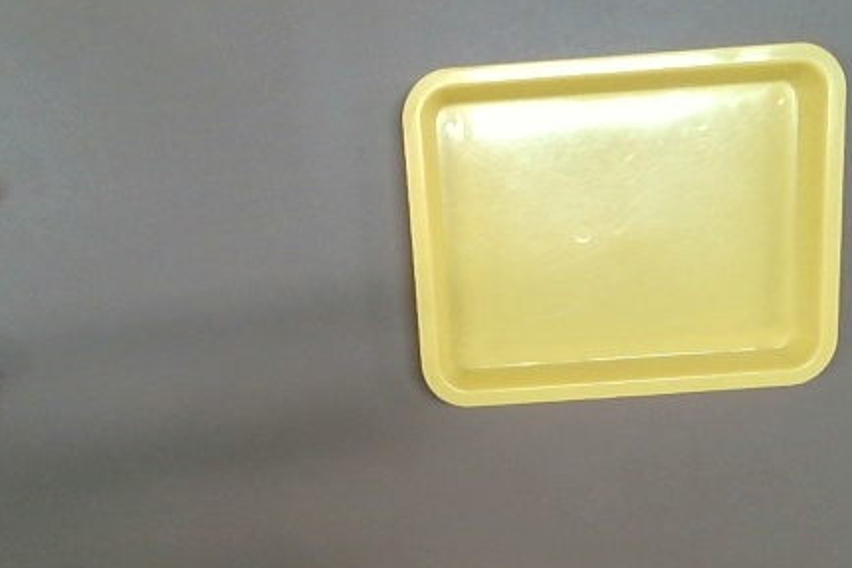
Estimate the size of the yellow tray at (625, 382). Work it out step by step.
Physical size ≈ 33.5 cm
Opposite edges: (410, 240), (843, 211)
Size in the image = √((843 - 410)² + (240 - 211)²) = 434 px
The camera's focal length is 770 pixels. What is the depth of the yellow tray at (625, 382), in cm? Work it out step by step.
Distance from the camera = focal length × physical size / size in the image = 770 × 33.5 / 434 = 59.4 cm
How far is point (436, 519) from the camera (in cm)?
67.2
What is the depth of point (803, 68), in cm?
56.8
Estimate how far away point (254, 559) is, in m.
0.683
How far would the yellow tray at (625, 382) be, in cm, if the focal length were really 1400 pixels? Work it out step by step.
Distance from the camera = focal length × physical size / size in the image = 1400 × 33.5 / 434 = 108.1 cm
